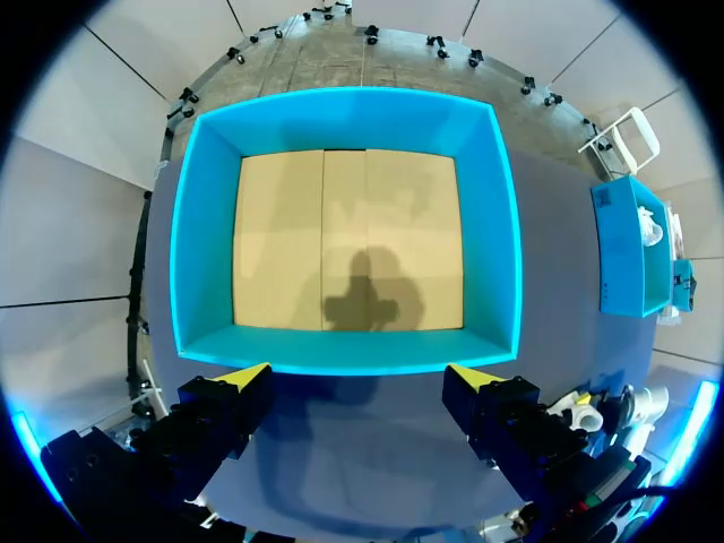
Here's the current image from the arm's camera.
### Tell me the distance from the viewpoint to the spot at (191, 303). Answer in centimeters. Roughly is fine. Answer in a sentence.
The spot at (191, 303) lies at roughly 23 cm from the camera.

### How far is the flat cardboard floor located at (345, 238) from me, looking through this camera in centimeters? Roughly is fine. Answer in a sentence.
Relative to the camera, the flat cardboard floor located at (345, 238) sits at a depth of 34 cm.

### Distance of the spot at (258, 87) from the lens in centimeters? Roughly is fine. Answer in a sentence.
The spot at (258, 87) appears at a camera distance of 113 cm.

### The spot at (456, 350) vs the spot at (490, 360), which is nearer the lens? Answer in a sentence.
Of the spot at (490, 360) and the spot at (456, 350), the one nearer the lens is the spot at (490, 360).

